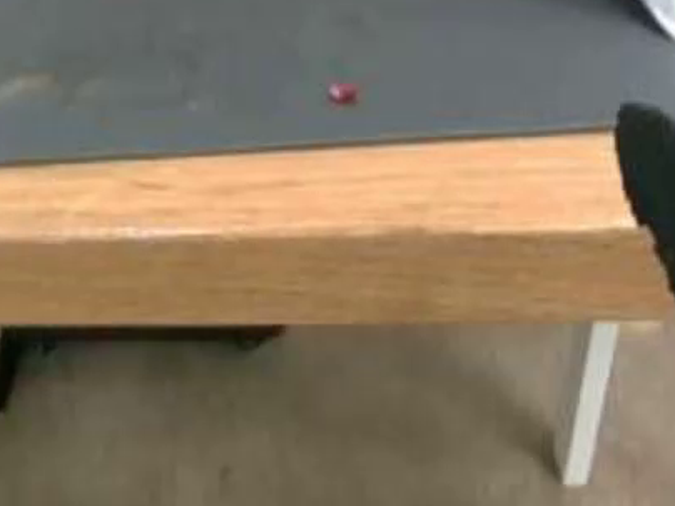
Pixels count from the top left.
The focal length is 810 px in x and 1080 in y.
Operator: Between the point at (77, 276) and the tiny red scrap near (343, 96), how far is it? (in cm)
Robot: 8.7 centimeters.
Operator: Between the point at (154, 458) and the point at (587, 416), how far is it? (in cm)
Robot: 56.7 centimeters.
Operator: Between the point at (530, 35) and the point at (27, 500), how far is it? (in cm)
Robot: 101.1 centimeters.
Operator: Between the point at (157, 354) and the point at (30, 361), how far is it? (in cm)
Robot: 20.1 centimeters.
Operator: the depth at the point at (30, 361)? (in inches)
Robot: 48.9 inches.
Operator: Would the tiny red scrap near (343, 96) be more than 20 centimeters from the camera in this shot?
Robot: Yes.
